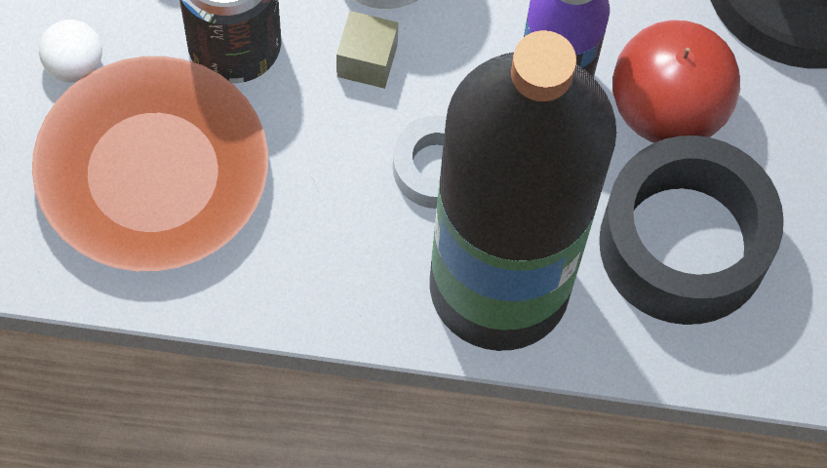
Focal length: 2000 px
camera distance: the bottle at [518, 192] less than the ball at [70, 51]?
yes

What depth would a depth sensor at the camera report for the cube at [367, 49]? Give it in m.
1.26 metres

The spot at pixel [209, 113] is how far from the camera? Give it in m.
1.27 metres

Tell me the distance between the camera and the spot at pixel [471, 304]. Give it in m.
1.16 metres

What's the depth to the spot at pixel [643, 97]? Give it in m.
1.22 metres

Can you estimate how far the ball at [70, 51] is from the bottle at [518, 192]? Give it in m.
0.38 metres

